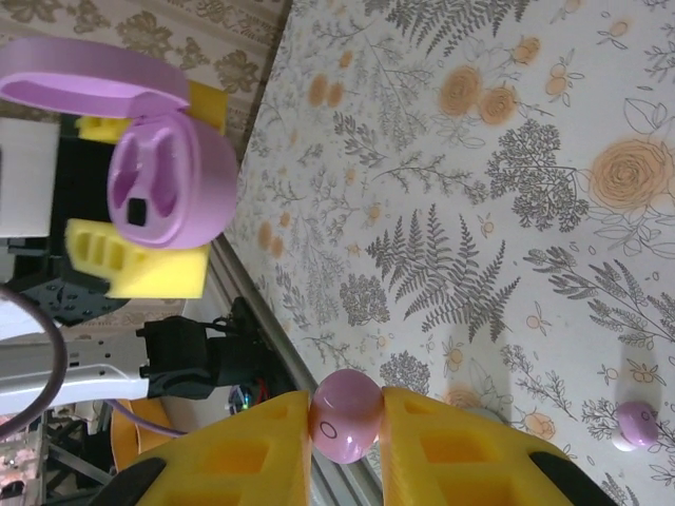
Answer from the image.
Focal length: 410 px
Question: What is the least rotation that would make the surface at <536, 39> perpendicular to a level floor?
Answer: Approx. 90 deg

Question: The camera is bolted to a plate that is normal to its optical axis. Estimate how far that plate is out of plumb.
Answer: Approx. 38 deg

